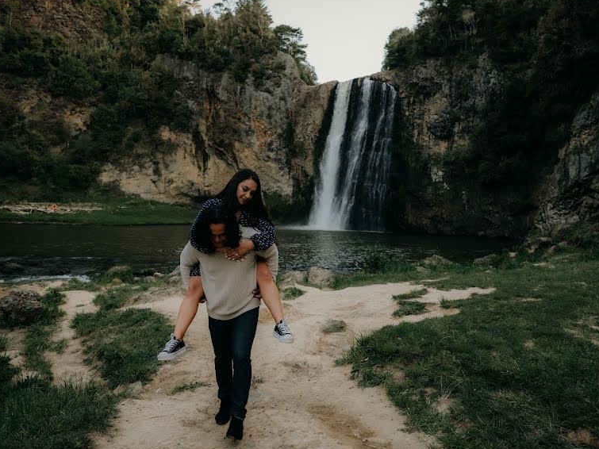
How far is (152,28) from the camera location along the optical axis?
1795 inches

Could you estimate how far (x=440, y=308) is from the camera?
6.82 m

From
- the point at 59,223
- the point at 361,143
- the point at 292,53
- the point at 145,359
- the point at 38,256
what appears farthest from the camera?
the point at 292,53

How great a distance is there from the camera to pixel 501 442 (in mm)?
2944

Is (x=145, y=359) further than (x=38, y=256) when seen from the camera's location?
No

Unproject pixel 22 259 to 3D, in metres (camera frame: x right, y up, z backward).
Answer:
(-11.58, -1.44, -16.04)

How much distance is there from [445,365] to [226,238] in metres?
2.93

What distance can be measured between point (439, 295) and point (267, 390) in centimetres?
480

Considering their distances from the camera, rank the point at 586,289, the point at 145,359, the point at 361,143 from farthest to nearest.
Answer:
the point at 361,143 > the point at 586,289 > the point at 145,359

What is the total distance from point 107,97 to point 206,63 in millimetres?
10988

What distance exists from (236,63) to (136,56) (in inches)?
489

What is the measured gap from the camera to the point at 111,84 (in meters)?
40.3

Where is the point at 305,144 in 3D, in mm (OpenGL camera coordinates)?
(704, 8304, -38659)

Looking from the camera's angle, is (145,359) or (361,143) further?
(361,143)

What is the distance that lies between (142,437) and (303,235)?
2385 centimetres

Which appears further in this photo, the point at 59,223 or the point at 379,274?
the point at 59,223

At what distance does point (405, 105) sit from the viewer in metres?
33.1

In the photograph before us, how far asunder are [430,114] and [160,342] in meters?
31.0

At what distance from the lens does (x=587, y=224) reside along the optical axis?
15.5m

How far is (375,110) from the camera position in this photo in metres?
33.4

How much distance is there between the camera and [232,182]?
3.40 meters

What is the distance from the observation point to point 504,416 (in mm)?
3198

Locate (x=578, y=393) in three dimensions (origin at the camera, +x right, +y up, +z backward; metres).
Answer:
(2.51, -1.52, -3.27)
